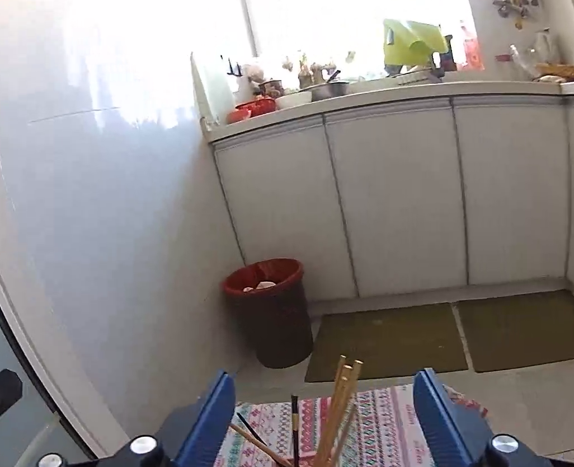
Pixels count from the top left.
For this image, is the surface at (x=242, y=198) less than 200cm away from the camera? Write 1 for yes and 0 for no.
1
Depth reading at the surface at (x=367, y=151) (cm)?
About 105.5cm.
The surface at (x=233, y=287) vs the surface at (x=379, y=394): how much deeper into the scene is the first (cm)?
About 62.3cm.
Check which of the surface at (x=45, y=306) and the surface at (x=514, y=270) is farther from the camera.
That's the surface at (x=514, y=270).
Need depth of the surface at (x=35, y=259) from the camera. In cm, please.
Estimated at 49.4cm.
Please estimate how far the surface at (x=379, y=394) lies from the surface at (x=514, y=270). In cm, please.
It comes to 85.5cm.
